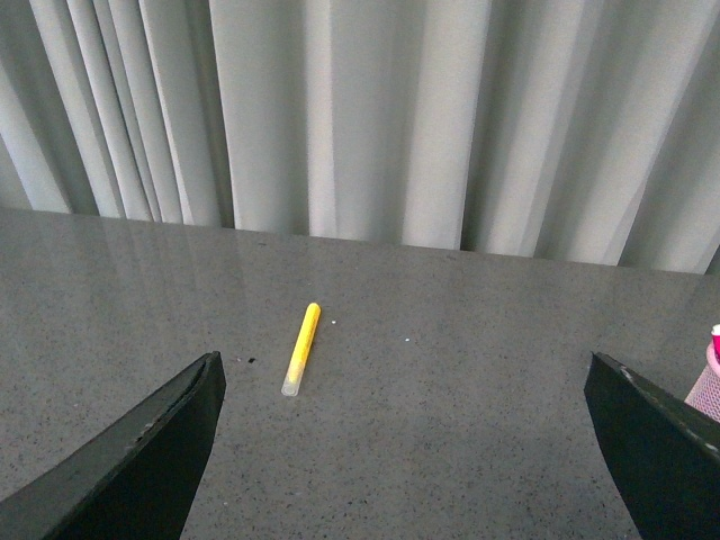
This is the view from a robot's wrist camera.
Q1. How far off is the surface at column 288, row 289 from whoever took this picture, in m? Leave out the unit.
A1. 0.570

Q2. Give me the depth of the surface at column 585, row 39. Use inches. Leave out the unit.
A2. 20.3

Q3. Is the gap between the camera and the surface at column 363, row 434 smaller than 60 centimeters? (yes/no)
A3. Yes

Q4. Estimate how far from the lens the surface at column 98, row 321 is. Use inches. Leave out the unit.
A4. 19.7

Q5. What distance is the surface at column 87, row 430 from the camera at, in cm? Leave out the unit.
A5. 37.2

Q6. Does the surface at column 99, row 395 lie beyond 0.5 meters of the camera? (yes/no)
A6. No

